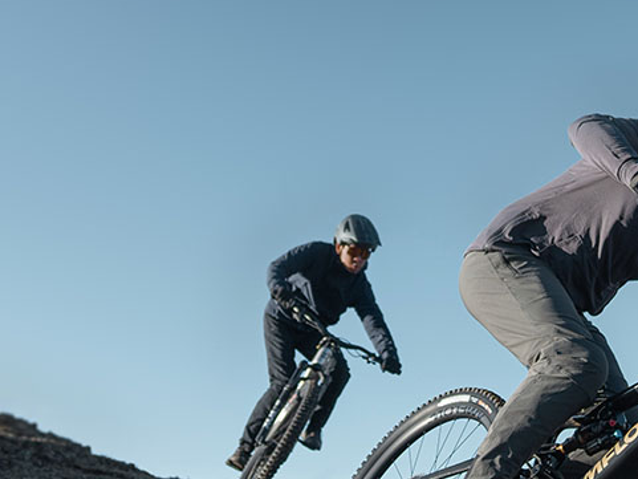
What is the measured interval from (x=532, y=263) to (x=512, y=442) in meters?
0.87

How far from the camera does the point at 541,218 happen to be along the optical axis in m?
4.92

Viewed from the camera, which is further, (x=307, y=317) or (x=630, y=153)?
(x=307, y=317)

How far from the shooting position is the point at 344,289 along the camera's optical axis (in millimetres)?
11412

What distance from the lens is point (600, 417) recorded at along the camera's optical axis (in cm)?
469

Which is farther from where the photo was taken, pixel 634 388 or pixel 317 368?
pixel 317 368

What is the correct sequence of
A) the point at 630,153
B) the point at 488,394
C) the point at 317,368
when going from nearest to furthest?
1. the point at 630,153
2. the point at 488,394
3. the point at 317,368

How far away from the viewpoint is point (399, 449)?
6.21 metres

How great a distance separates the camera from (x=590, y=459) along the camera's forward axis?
4.75 metres

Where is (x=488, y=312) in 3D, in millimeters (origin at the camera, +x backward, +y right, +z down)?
(-4939, 811, 350)

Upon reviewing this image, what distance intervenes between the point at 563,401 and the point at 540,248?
790 millimetres

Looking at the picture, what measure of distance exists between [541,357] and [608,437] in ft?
1.73

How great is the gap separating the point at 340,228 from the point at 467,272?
608 cm

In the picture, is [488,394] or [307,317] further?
[307,317]

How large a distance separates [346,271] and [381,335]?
969 millimetres

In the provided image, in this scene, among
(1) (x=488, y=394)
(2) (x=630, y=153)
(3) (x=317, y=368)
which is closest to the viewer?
(2) (x=630, y=153)

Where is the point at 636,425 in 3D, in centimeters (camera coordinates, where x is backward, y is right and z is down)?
(-441, 137, 81)

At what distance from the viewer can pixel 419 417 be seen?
618cm

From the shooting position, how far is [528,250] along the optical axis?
491 centimetres

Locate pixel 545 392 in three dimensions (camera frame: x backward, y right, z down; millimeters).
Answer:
(-4454, 982, 663)

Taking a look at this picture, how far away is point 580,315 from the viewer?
185 inches

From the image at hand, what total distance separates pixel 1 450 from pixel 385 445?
1159 centimetres

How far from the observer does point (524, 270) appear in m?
4.82
